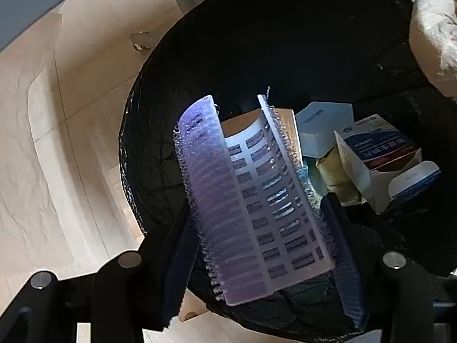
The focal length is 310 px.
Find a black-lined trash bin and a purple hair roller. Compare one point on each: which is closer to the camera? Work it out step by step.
Black-lined trash bin: at (212, 82), depth ~ 23.9 cm
Purple hair roller: at (253, 197), depth ~ 9.2 cm
Comparison: 9.2 < 23.9
Closer to the camera: purple hair roller
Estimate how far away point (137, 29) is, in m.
1.027
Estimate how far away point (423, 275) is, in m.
0.066
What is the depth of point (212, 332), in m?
0.748
